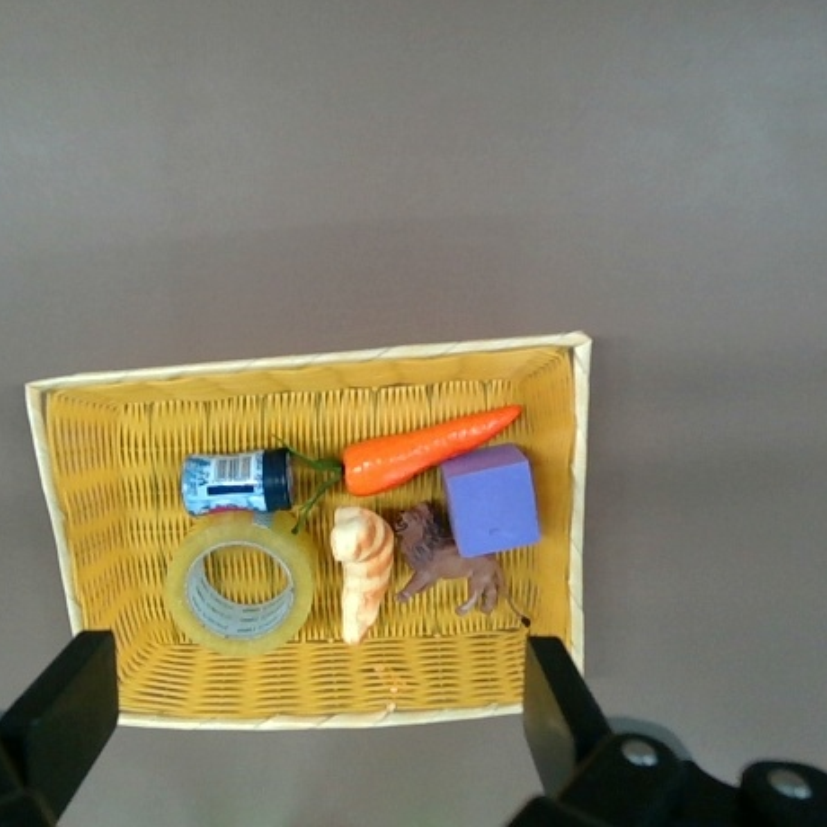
[request] Looking at the tape roll, how wide is it?
a. 17.2 centimeters b. 11.1 centimeters
[reply] b
[request] the purple cube how wide
a. 3.0 centimeters b. 1.5 centimeters c. 6.1 centimeters
[reply] c
[request] In three-dimensional space, how far apart are the purple cube located at <486, 480> and the tape roll located at <231, 628>?
a. 194.5 centimeters b. 95.6 centimeters c. 23.1 centimeters d. 47.0 centimeters
[reply] c
[request] What's the z-distance of the purple cube from the camera?
a. 182.3 centimeters b. 49.5 centimeters c. 95.0 centimeters d. 25.8 centimeters
[reply] b
